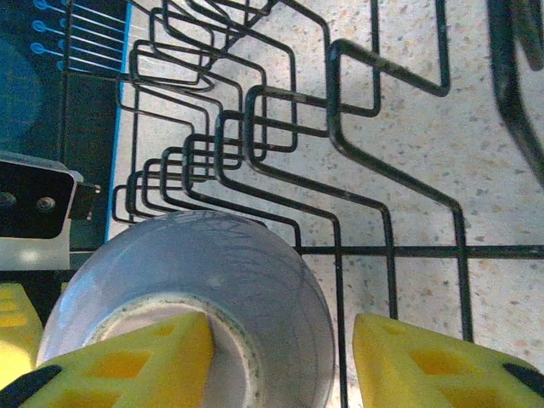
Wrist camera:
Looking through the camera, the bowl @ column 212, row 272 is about 10 centimeters away.
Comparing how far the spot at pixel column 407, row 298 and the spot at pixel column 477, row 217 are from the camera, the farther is the spot at pixel column 407, row 298.
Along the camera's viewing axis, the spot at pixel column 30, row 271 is 18 centimeters out.
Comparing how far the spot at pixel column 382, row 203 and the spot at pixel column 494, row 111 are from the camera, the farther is the spot at pixel column 382, row 203.
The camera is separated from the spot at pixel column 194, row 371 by 8 centimeters.
